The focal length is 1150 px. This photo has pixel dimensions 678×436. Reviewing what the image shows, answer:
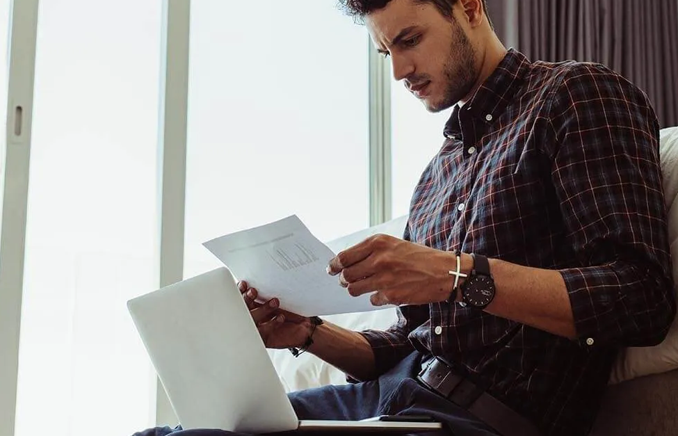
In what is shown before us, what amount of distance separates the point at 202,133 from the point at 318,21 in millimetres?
591

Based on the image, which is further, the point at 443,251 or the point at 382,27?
the point at 382,27

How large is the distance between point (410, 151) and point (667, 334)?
2413mm

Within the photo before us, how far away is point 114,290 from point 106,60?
678 millimetres

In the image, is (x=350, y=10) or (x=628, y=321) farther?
(x=350, y=10)

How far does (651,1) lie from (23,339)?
8.03 ft

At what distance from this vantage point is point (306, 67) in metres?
3.73

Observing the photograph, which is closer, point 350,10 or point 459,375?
point 459,375

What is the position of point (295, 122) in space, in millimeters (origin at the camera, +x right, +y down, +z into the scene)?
(-140, -309, 3685)

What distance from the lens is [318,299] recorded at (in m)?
1.62

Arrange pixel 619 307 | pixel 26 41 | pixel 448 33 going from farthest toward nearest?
pixel 26 41, pixel 448 33, pixel 619 307

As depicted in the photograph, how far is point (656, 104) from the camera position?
13.0ft

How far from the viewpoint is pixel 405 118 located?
3862 mm

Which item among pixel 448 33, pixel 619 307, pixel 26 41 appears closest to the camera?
pixel 619 307

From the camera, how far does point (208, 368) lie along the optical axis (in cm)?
149

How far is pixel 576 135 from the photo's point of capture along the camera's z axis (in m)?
1.54

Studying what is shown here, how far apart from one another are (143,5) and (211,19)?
0.22 metres

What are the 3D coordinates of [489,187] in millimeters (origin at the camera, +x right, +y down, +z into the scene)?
(214, -44, 1623)

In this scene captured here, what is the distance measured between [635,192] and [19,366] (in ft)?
6.86

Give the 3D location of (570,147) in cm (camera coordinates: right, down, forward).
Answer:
(31, -9, 153)

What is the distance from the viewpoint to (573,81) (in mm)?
1590

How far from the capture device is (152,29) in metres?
3.48

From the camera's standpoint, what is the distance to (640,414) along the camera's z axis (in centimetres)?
157
